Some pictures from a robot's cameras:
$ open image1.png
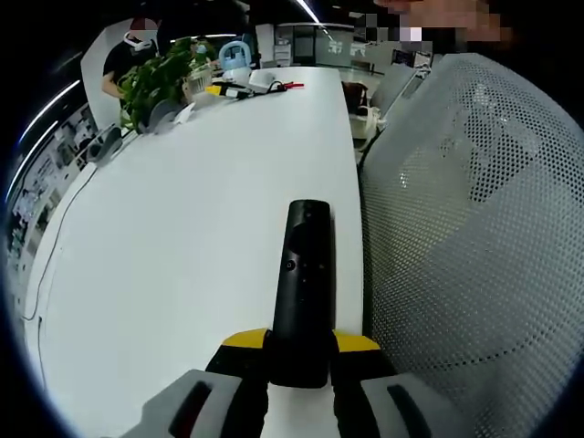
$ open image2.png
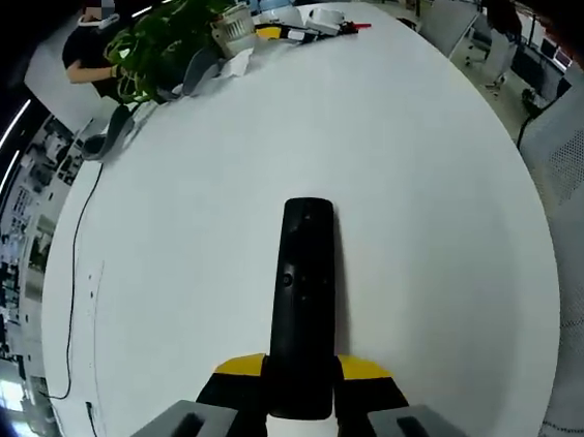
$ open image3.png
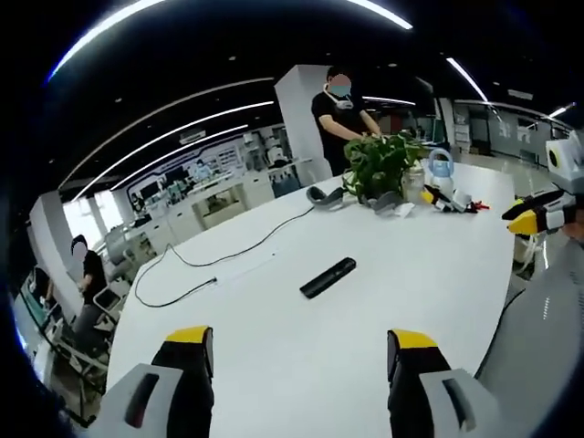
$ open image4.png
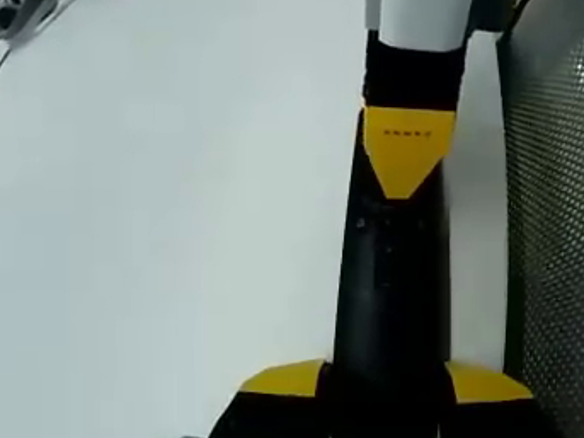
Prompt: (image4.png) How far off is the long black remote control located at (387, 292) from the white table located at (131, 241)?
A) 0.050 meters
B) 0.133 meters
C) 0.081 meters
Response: B

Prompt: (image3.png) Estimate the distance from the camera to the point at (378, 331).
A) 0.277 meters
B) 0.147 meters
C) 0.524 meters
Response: A

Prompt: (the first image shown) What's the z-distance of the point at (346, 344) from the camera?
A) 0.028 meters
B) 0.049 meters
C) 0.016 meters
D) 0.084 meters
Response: D

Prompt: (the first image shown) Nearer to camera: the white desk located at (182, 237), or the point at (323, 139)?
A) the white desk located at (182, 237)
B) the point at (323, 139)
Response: A

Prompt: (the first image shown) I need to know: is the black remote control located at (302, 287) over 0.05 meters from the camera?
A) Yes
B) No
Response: A

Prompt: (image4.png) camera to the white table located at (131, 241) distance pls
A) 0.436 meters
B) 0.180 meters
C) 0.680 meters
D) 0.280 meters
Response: B

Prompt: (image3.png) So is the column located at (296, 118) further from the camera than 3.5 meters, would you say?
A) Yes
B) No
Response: B

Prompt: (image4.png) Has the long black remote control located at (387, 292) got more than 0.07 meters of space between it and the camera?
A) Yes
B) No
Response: A

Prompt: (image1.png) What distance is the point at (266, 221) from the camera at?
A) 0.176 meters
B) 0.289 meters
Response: A

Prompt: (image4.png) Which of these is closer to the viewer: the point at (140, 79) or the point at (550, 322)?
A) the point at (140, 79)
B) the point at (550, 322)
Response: B

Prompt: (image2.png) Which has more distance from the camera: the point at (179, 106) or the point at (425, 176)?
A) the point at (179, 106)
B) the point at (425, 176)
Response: A

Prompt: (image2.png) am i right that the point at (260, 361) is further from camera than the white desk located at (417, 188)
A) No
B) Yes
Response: A

